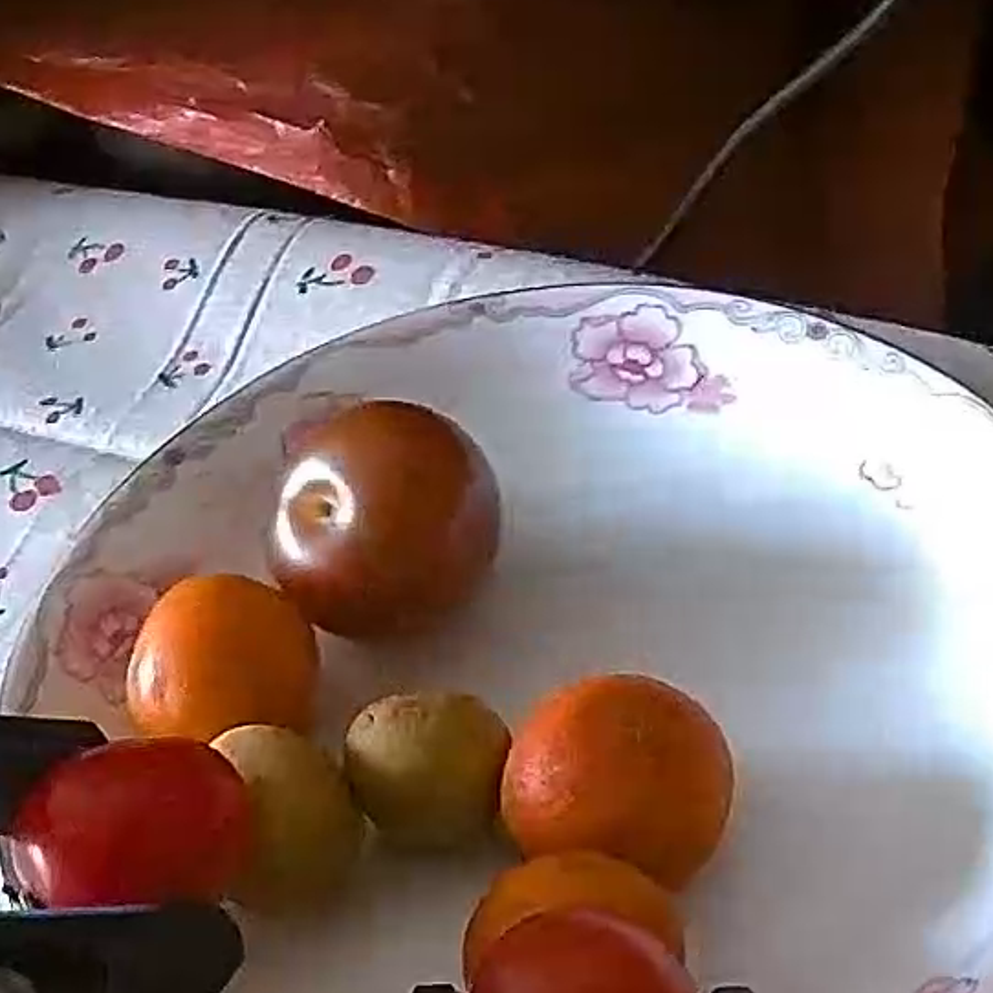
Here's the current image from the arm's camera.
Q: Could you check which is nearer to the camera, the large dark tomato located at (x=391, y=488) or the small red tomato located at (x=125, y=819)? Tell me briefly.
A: The small red tomato, by the look of it.
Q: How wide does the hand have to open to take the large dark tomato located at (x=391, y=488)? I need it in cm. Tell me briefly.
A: 4 cm wide.
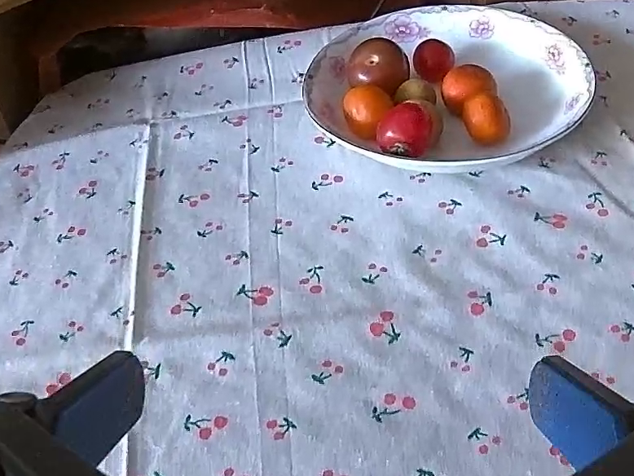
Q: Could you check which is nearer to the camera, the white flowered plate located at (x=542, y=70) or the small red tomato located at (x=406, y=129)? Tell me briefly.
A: The small red tomato, by the look of it.
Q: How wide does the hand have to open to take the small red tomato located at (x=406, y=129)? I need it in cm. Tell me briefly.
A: 3 cm wide.
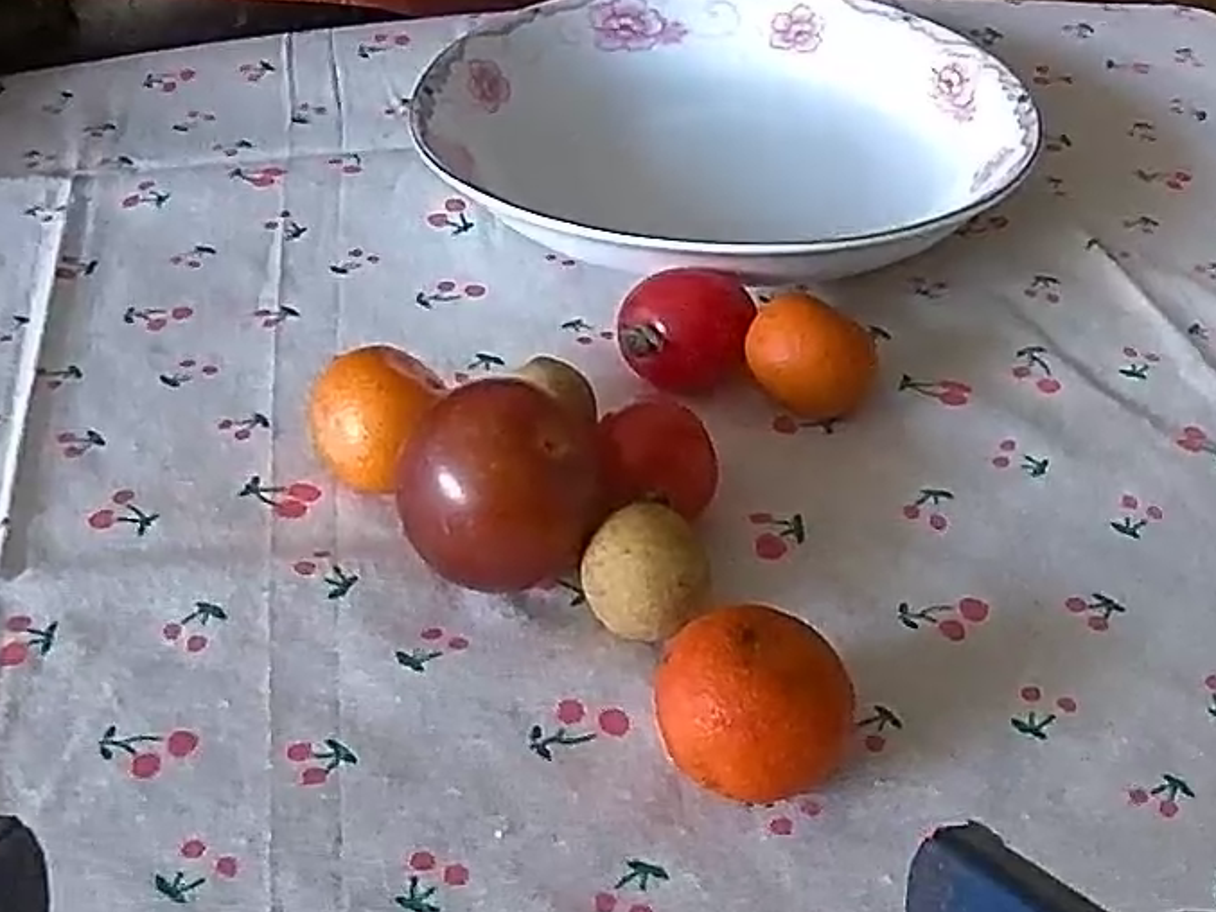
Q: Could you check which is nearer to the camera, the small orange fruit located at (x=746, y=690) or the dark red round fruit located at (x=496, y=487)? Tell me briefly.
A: The small orange fruit, by the look of it.
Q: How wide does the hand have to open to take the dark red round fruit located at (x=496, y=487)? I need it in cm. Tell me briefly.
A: 4 cm wide.
